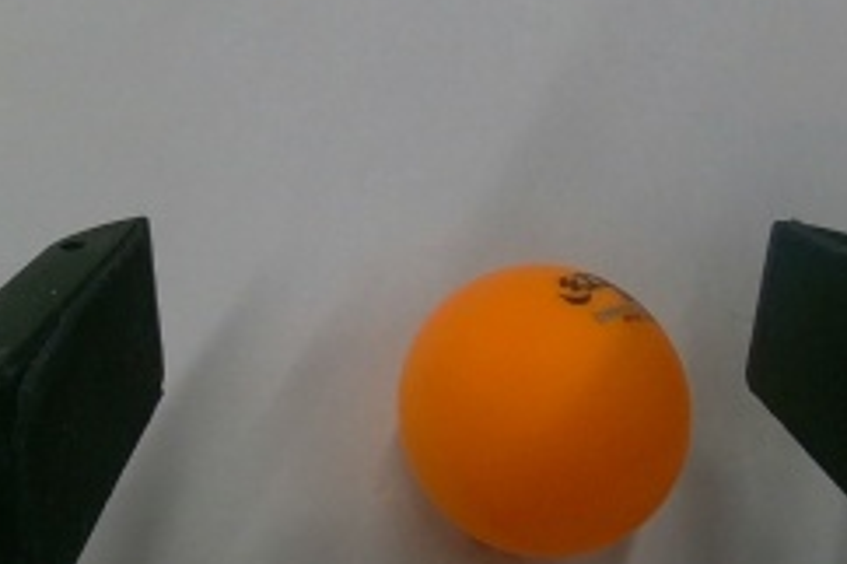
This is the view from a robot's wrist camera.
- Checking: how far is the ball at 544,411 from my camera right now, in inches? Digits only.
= 3.6
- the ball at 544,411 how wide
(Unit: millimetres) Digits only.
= 38
